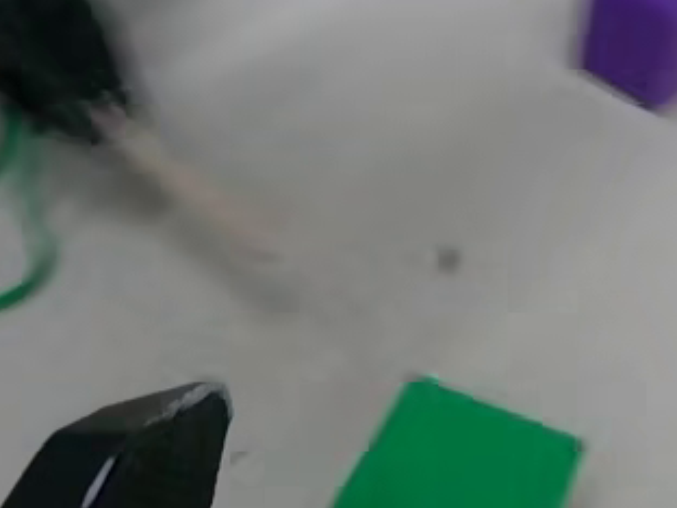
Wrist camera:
How far off is pixel (122, 276) from whoever took this picture? (in cm)
Answer: 18.0 centimetres
For this image, determine the depth of pixel (580, 64). (in cm)
Answer: 22.6 centimetres
Depth-wise, which is further back, pixel (131, 372) or pixel (146, 402)?
Answer: pixel (131, 372)
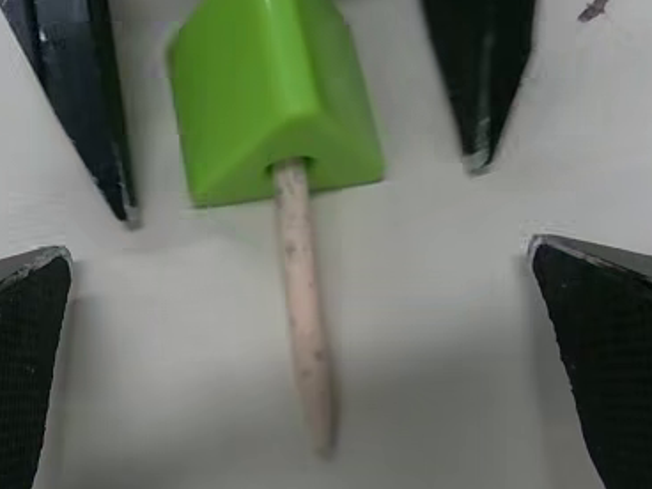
How far off is pixel (592, 254) from whoever took this picture? (in cm)
Answer: 9.2 centimetres
For this image, determine the depth of pixel (321, 197). (in cm)
Answer: 11.3 centimetres
